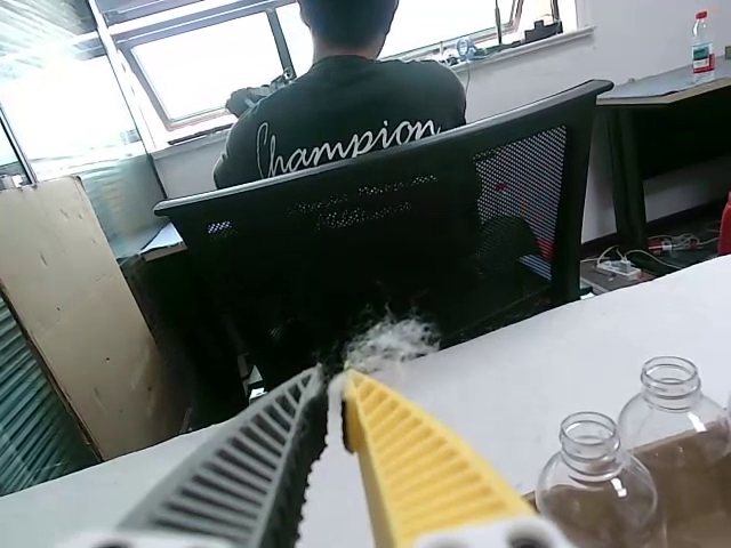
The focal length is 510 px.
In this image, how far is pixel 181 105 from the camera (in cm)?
211.5

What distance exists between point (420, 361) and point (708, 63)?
182.7 centimetres

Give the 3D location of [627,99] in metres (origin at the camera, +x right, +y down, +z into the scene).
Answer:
(0.948, -0.638, 1.876)

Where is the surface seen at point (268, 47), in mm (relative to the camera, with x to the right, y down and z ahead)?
(-394, -923, 2090)

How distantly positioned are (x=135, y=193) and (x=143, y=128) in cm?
39.8

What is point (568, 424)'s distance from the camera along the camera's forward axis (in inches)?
6.55

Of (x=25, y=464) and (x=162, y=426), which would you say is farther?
(x=162, y=426)

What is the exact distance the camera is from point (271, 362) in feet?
2.182

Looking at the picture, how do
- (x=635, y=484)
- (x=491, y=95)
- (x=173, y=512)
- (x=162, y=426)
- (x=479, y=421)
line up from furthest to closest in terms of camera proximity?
(x=491, y=95), (x=162, y=426), (x=479, y=421), (x=635, y=484), (x=173, y=512)

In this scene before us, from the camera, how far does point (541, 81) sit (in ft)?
6.967

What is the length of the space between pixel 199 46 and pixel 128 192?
76.6cm

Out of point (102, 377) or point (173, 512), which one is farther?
point (102, 377)

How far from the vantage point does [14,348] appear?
890 mm

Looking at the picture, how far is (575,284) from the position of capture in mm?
688

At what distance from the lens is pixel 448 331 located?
2.162 ft

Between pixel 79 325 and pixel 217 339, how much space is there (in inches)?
34.84

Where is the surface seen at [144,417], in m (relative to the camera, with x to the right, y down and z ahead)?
(-0.513, 0.328, 1.195)

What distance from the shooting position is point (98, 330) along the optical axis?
1120 millimetres

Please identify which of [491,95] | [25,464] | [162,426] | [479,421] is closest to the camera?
[479,421]

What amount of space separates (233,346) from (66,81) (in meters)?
1.033

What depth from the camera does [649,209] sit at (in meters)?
2.311

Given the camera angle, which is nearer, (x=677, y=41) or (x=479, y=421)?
(x=479, y=421)

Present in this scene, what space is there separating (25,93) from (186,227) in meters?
0.977
